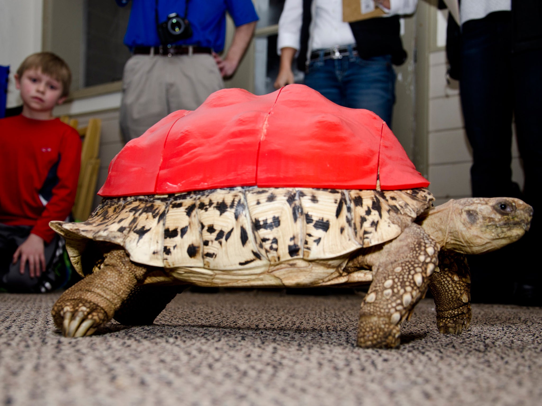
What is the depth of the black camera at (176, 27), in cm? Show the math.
Opposite edges: (157, 34), (189, 23)
Real size: about 18.5 cm
Apparent size = sqrt((189 - 157)^2 + (34 - 23)^2) = 34 px
Focal length: about 460 px
Distance from the camera = focal length * real size / apparent size = 460 * 18.5 / 34 = 250.3 cm
